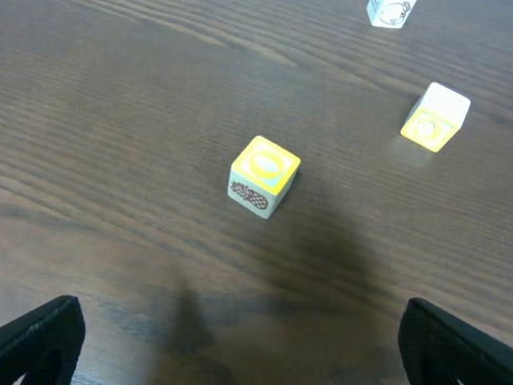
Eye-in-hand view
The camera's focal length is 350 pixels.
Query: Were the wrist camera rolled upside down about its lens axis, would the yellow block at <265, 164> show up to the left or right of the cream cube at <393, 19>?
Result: right
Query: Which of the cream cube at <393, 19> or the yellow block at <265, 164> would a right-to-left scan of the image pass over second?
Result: the yellow block
